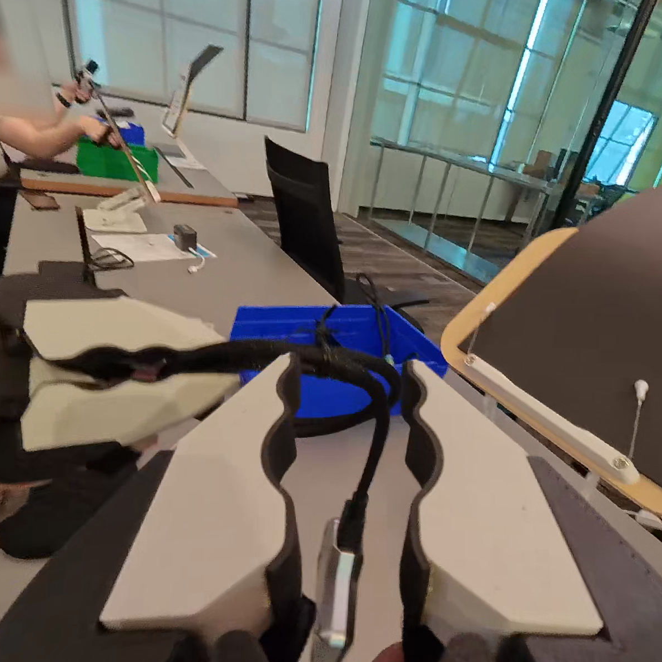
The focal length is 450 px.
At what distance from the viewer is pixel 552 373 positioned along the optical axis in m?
0.472

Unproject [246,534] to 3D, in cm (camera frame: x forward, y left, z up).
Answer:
(7.1, 1.4, -3.5)

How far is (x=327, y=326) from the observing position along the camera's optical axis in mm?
808

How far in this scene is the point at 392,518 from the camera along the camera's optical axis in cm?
50.0

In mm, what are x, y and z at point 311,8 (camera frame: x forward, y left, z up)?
(5164, 160, 3135)

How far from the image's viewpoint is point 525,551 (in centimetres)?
6.6

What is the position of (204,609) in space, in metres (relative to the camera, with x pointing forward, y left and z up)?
(0.059, 0.018, -0.040)

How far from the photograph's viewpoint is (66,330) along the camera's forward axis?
0.201 meters

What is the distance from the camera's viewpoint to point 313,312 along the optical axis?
78.8 cm

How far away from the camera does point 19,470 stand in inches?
7.40

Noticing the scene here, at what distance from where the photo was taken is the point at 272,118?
5.409 meters

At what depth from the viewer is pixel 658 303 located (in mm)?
463
